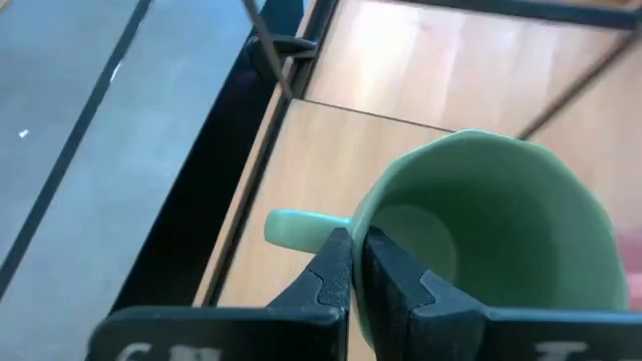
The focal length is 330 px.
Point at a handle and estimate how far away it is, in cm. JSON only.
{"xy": [296, 230], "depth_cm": 11.0}
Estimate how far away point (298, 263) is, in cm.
26.1
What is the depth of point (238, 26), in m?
1.385
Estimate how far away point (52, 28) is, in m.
1.515
